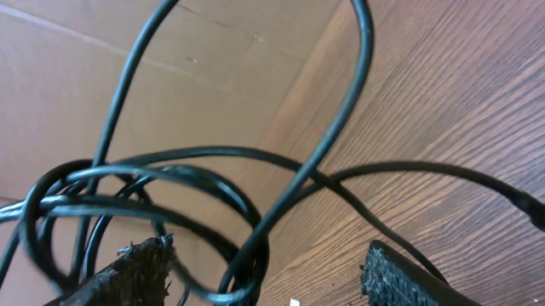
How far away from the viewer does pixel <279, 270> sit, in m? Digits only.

0.480

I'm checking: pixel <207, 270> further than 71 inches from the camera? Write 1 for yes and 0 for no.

0

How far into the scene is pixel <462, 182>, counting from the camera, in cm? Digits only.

23.5

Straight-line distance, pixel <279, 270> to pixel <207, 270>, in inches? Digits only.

20.3

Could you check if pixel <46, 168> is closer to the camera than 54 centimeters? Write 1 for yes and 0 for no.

0

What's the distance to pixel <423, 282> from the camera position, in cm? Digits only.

6.4

